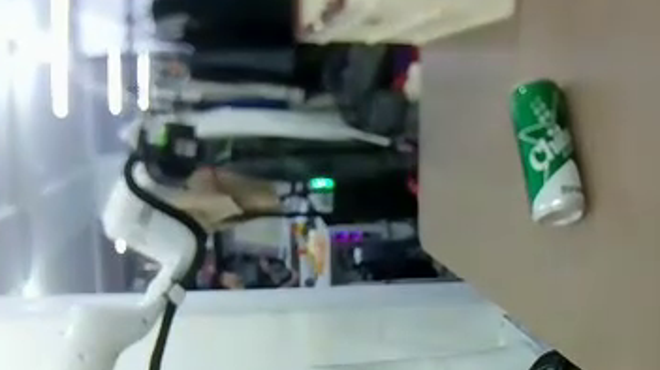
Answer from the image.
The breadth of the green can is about 50 mm.
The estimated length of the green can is 143 mm.
